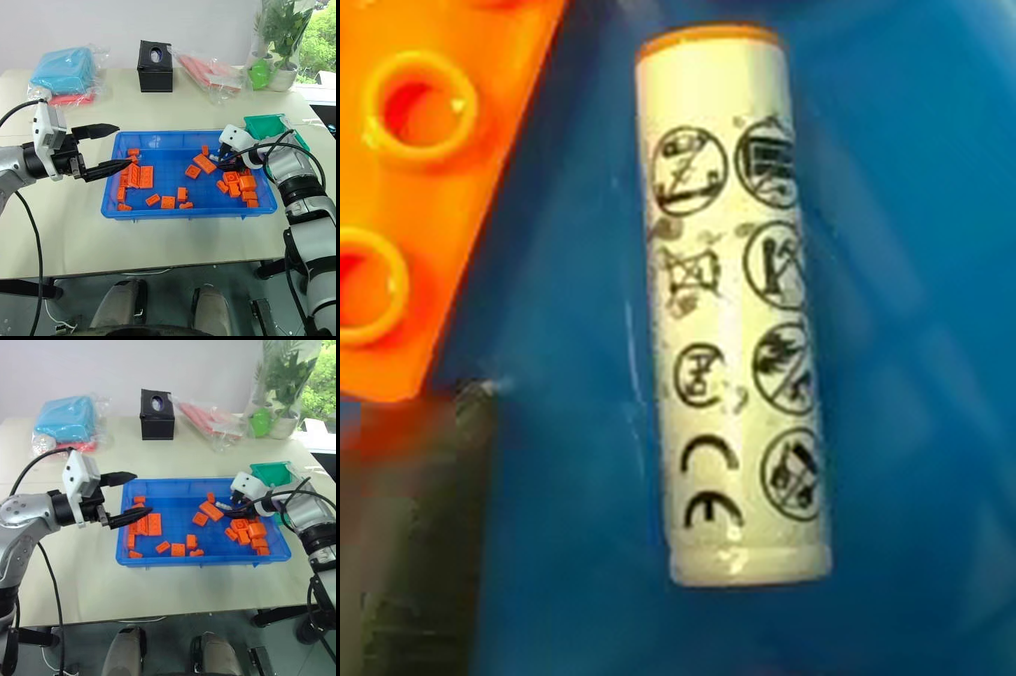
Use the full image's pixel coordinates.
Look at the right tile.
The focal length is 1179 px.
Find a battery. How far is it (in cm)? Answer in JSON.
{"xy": [731, 308], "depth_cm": 10.3}
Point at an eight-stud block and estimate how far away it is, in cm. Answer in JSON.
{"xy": [341, 10], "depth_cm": 9.3}
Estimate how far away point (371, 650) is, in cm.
6.5
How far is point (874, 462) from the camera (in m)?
0.114
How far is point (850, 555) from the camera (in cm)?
11.2
